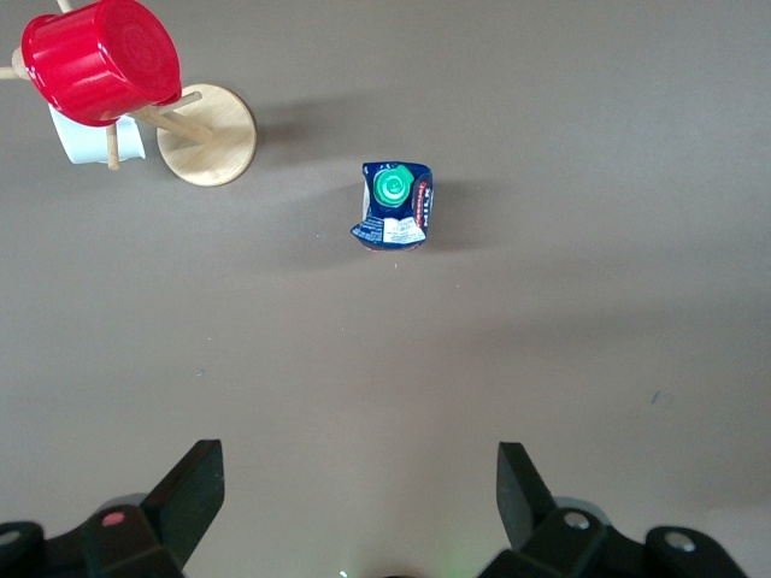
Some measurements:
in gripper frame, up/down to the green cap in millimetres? 139mm up in the wrist view.
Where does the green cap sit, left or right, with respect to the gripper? Right, no doubt.
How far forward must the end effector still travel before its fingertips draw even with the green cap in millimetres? 256mm in the pointing direction.
